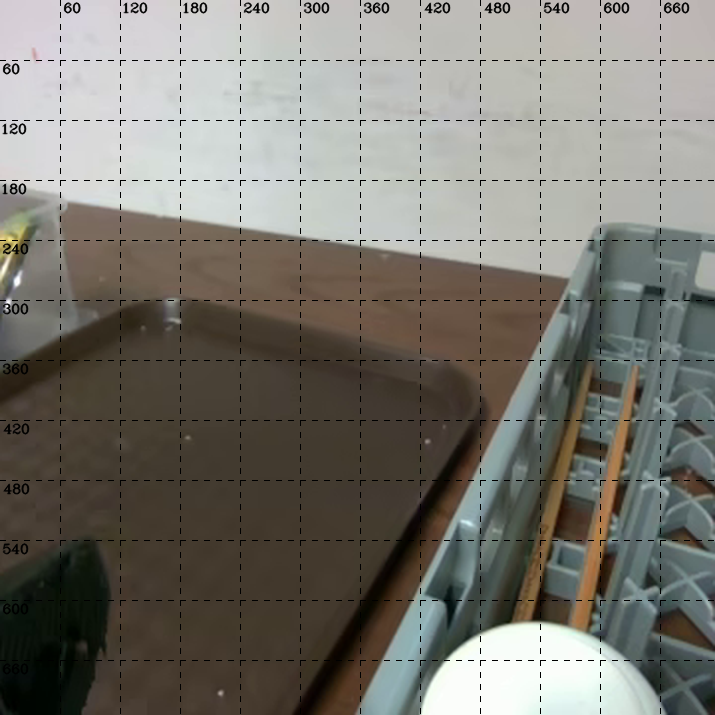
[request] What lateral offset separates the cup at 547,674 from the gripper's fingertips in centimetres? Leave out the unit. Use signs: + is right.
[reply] 3.1
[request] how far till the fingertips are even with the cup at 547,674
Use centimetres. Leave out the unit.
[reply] 3.3
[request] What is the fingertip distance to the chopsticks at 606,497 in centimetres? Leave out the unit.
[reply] 25.3
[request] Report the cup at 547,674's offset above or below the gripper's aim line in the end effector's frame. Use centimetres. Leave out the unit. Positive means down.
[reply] 5.8
